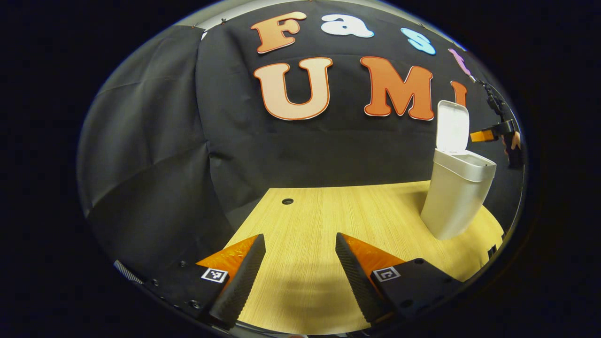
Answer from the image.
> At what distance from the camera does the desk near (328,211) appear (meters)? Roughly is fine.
approximately 0.57 meters
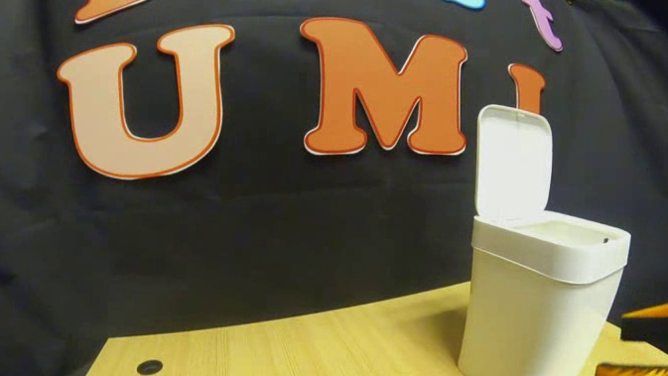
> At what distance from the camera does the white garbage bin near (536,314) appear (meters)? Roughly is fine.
approximately 0.31 meters
